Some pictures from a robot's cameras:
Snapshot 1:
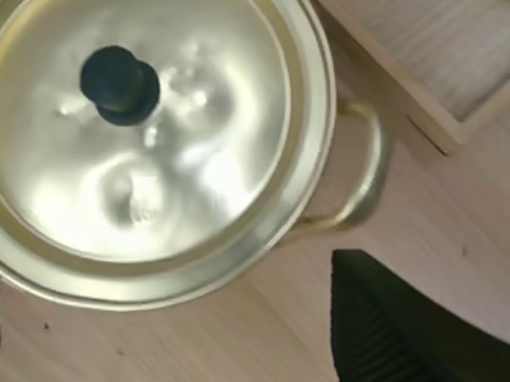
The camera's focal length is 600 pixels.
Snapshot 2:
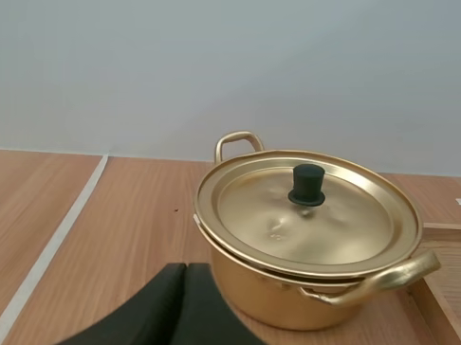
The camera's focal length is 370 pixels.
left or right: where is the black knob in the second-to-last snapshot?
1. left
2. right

1.

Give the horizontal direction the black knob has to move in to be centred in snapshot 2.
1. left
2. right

1.

